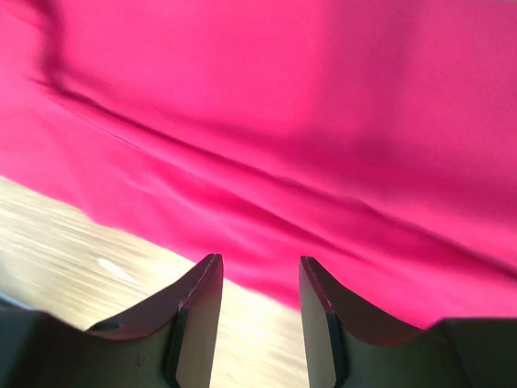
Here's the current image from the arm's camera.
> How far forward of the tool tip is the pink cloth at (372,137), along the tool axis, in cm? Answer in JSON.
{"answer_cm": 5.4}
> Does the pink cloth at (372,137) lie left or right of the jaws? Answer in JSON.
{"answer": "right"}
